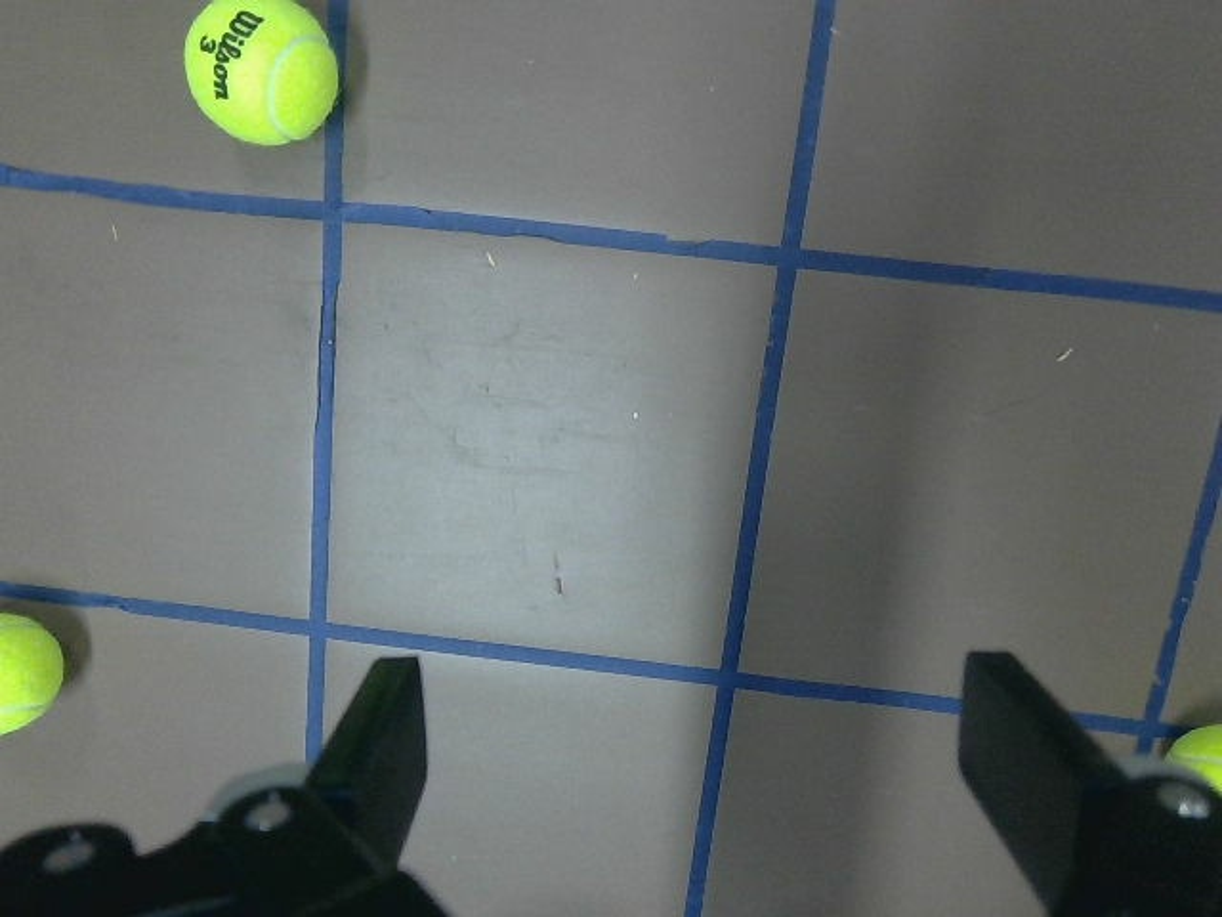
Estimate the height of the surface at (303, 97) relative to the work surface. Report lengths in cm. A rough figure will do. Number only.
4

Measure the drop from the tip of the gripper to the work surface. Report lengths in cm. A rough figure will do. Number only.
33

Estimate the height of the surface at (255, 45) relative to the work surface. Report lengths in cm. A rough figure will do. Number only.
6

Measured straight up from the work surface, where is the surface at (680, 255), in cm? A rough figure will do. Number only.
0

